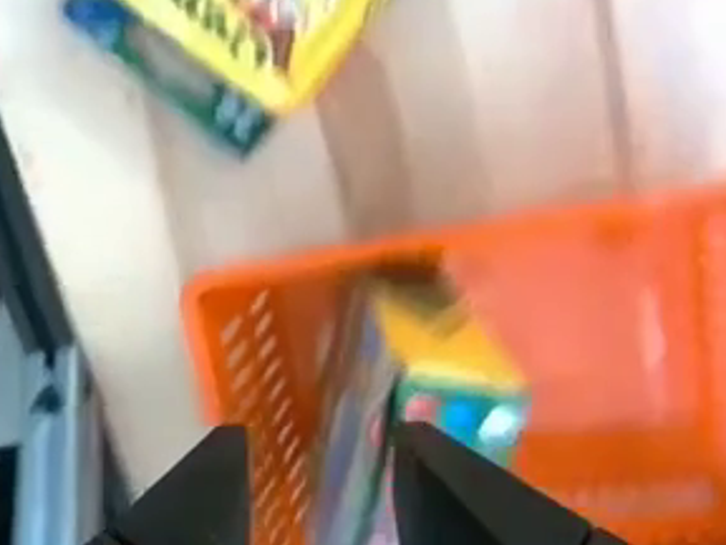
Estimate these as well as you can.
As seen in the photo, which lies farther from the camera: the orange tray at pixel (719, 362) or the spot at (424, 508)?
the orange tray at pixel (719, 362)
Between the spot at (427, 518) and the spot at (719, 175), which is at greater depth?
the spot at (719, 175)
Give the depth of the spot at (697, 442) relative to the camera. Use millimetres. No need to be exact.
263 mm
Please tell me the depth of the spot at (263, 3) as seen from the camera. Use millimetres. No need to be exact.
219 mm
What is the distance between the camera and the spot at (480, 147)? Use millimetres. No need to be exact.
249 mm
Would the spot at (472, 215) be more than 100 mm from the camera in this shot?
yes
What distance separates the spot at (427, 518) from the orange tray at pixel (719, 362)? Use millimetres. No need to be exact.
186 mm
